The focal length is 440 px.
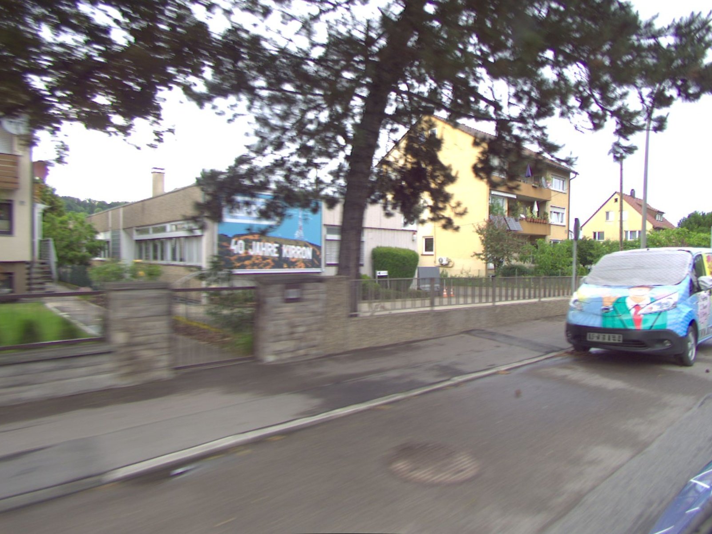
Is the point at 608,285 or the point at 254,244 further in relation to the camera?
the point at 254,244

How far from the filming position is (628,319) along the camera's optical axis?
21.9ft

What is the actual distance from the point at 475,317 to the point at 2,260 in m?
16.1

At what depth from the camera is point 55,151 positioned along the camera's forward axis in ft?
31.6

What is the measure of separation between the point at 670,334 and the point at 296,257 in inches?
585

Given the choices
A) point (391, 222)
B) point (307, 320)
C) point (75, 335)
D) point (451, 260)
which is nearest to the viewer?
point (75, 335)

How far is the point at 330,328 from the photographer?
22.2 feet

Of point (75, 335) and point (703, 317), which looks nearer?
point (75, 335)

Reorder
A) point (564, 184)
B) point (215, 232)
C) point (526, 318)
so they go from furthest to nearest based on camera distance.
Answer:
1. point (564, 184)
2. point (215, 232)
3. point (526, 318)

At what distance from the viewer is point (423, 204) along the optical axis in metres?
12.5

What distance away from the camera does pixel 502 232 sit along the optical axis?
1059 inches

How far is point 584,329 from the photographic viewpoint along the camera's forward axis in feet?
23.3

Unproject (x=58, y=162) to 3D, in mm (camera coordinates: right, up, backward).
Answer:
(-6611, 2239, -9697)

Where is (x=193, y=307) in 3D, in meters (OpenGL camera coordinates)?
(-3.78, -0.90, -10.19)

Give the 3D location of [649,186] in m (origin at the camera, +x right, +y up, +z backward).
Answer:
(10.63, 2.80, -16.12)

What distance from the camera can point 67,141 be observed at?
9.60 metres

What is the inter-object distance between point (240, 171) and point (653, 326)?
808 centimetres

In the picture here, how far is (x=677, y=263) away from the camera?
7.34 metres

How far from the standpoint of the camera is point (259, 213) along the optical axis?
10.4 metres

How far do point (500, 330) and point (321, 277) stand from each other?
4.53m

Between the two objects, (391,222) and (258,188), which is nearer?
(258,188)

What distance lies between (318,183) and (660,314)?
23.6ft

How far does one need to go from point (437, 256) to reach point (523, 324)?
75.6 feet
